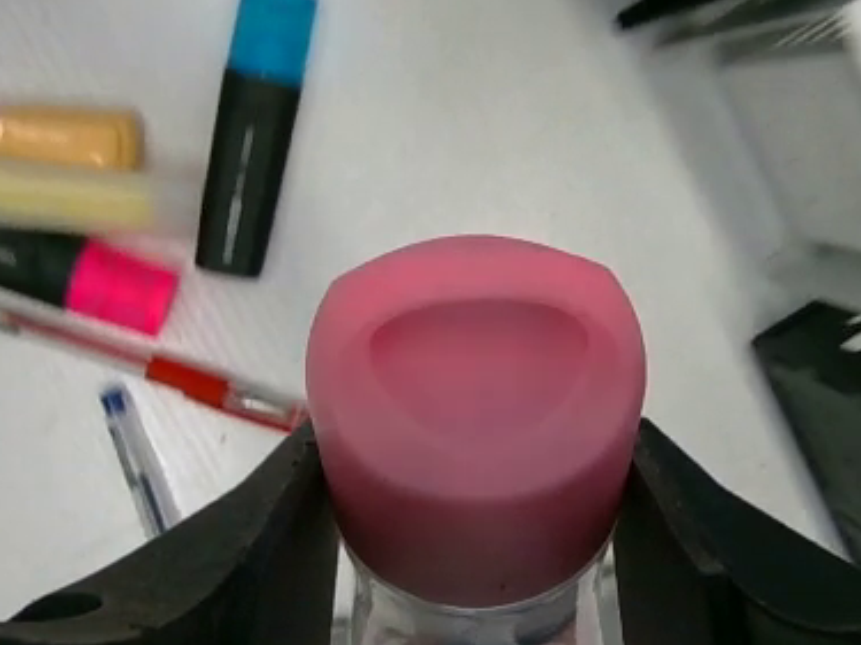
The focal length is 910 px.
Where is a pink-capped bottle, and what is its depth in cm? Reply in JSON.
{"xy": [471, 359], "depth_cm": 11.2}
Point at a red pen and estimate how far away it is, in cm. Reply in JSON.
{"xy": [207, 386], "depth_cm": 33.3}
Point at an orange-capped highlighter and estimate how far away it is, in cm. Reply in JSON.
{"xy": [58, 134], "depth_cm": 30.0}
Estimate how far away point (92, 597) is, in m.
0.075
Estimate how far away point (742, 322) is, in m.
0.378
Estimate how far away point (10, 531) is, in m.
0.331
